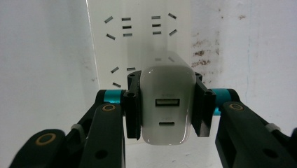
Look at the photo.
The real-world distance between the USB charger seen at x=167, y=105 and pixel x=45, y=97 is approximately 5.5 inches.
The real-world distance between pixel x=15, y=136 and pixel x=249, y=110 is approximately 8.7 inches.
The real-world distance between pixel x=63, y=87 and pixel x=115, y=88 is approximately 2.5 inches.
The real-world distance between pixel x=73, y=119 and pixel x=110, y=114 is approximately 4.8 inches.
Along the camera's viewing axis, pixel x=115, y=88 is 5.4 inches out.
From the viewpoint of this photo, the USB charger seen at x=167, y=105 is 3.6 inches away.
Measured from the camera, pixel x=63, y=87 is 6.3 inches away.
Between pixel x=73, y=119 and pixel x=249, y=110, the one that comes first in depth is pixel x=249, y=110.
